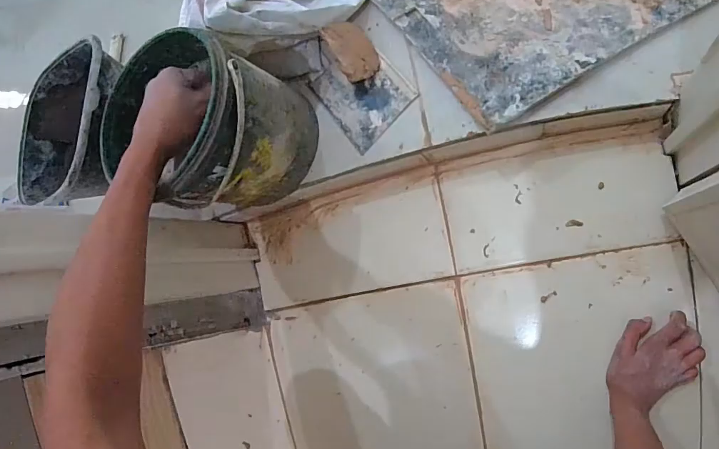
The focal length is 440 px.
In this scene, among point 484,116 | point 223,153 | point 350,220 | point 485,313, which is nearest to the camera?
point 223,153

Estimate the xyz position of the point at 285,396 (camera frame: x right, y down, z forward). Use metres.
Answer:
(-0.119, 0.259, 0.636)

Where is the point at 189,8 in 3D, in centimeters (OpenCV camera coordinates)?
(-20.4, -26.1, 44.6)

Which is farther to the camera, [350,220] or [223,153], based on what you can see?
[350,220]

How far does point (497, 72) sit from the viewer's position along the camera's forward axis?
0.45 meters

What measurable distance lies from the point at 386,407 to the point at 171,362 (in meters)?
0.42

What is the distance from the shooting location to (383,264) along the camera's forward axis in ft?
1.90

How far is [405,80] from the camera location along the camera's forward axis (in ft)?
1.67

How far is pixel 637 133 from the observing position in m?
0.45

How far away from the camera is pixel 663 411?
0.42 m

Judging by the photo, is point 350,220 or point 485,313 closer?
point 485,313

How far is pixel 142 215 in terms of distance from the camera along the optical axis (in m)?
0.35

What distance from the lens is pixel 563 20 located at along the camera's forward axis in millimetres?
427

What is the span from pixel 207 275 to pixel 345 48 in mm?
367

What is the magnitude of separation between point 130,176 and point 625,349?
549 millimetres

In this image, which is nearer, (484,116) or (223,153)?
(223,153)

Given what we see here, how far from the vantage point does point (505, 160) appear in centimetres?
51.8

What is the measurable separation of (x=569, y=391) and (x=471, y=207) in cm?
26.5

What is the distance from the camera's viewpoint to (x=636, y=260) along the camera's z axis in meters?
0.45

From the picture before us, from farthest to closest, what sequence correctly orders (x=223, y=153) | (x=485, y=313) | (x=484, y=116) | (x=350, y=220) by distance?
(x=350, y=220) → (x=485, y=313) → (x=484, y=116) → (x=223, y=153)

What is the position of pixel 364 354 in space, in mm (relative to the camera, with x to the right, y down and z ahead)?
(6, 178, 588)

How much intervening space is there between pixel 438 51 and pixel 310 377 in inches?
18.78

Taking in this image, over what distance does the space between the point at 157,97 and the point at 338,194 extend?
28.8 cm
